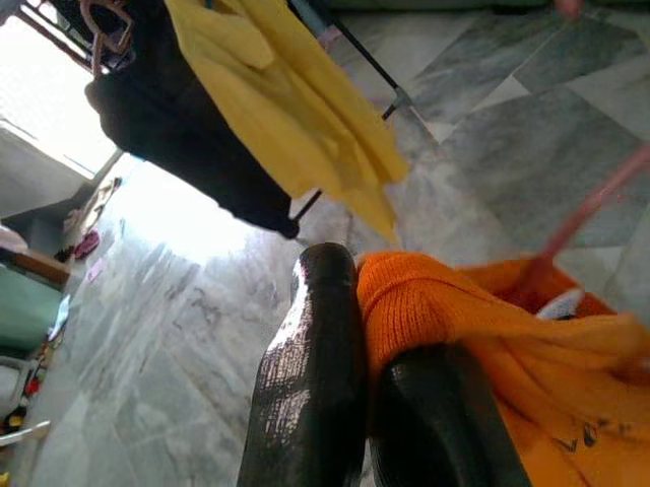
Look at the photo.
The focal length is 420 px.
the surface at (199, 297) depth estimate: 56.8 in
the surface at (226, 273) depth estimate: 55.8 in
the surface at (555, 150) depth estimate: 35.9 in
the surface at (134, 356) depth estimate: 59.5 in
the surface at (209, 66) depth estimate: 19.7 in
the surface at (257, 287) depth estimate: 50.6 in
